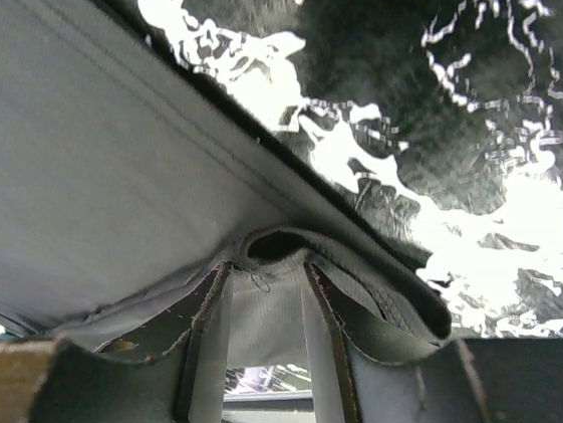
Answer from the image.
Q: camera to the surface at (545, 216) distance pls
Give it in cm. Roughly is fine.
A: The depth is 11 centimetres.
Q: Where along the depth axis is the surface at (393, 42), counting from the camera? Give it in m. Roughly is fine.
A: Its depth is about 0.09 metres.
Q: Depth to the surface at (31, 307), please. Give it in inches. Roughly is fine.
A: Roughly 14 inches.
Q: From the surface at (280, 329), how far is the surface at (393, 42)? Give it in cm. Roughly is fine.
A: Looks like 16 centimetres.
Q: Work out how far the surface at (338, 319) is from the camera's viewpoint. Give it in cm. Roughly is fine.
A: Somewhere near 9 centimetres.
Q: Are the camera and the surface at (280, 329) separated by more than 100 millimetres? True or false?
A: True.
